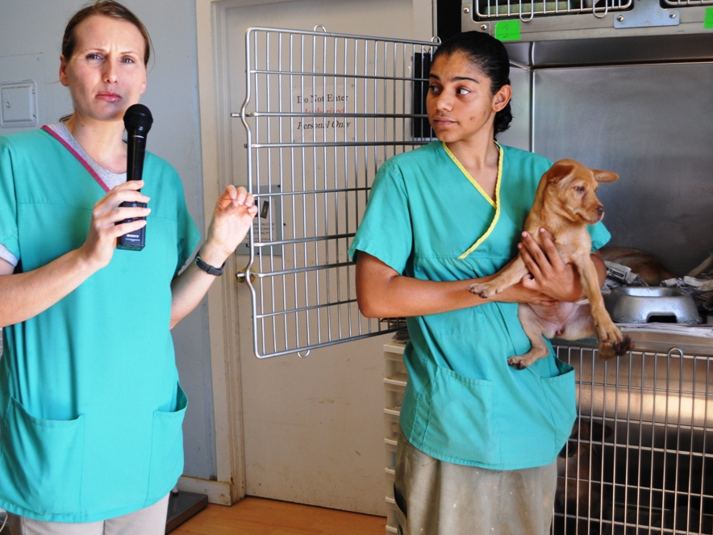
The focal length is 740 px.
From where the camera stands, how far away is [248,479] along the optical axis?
305 centimetres

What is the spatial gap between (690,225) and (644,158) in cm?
22

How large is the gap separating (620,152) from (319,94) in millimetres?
1129

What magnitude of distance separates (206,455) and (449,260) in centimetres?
198

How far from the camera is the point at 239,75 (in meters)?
2.82

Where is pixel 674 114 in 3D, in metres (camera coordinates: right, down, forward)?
(0.87, -0.42, 2.00)

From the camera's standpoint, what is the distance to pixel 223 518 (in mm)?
2863

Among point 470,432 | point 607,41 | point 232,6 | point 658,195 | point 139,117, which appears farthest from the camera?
point 232,6

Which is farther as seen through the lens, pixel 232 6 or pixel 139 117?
pixel 232 6

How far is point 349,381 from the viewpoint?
9.22 feet

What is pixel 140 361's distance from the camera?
1.19 m

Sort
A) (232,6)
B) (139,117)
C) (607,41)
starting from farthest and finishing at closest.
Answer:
(232,6) > (607,41) > (139,117)

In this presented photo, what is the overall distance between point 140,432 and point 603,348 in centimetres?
83

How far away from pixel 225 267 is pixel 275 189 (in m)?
0.36

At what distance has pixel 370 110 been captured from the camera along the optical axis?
2.61m

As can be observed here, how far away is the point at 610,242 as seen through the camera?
211 centimetres

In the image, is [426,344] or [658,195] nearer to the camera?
[426,344]

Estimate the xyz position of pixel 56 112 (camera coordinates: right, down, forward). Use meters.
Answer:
(-1.23, -0.64, 3.04)

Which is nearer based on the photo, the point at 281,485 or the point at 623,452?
the point at 623,452

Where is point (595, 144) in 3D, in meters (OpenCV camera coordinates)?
(0.68, -0.35, 2.09)

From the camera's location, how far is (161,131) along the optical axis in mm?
2864

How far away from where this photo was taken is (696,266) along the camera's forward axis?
2012mm

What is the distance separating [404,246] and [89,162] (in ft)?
1.83
